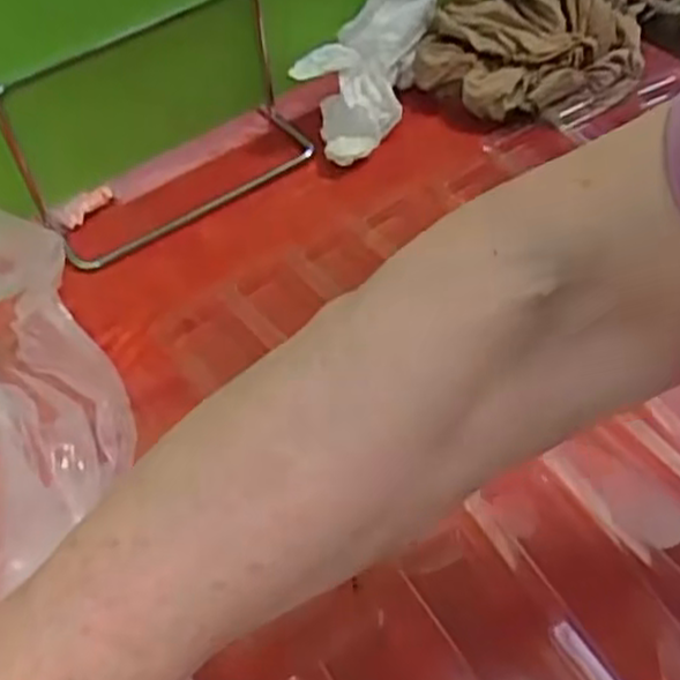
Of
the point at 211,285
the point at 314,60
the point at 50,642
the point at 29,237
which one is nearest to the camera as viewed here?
the point at 50,642

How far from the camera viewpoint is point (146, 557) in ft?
0.748

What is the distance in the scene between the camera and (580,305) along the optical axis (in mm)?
229

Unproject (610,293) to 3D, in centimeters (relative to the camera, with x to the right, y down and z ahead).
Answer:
(7.0, -1.2, 22.7)

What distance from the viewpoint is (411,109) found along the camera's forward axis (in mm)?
510

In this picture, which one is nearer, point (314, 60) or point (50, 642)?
point (50, 642)

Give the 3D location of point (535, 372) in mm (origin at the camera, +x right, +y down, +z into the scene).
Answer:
(53, 9, 237)

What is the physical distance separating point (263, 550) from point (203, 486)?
0.90 inches

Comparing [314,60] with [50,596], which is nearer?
[50,596]

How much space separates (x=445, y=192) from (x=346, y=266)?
72 mm

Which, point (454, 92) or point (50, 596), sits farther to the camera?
point (454, 92)

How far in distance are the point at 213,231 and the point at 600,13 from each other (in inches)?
10.61

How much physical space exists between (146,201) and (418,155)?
0.152m

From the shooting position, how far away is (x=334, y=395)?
22.6 centimetres

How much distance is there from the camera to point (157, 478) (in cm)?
23.8

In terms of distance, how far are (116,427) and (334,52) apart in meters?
0.245

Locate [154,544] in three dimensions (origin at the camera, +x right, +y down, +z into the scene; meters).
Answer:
(-0.048, 0.053, 0.229)

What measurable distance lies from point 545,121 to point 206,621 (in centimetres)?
36.2

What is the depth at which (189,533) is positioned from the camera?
0.227 m

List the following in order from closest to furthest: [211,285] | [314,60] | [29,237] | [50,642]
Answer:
1. [50,642]
2. [29,237]
3. [211,285]
4. [314,60]

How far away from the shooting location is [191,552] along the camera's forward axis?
0.226 meters

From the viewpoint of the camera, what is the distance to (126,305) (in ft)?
1.444

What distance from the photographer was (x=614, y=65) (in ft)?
1.672
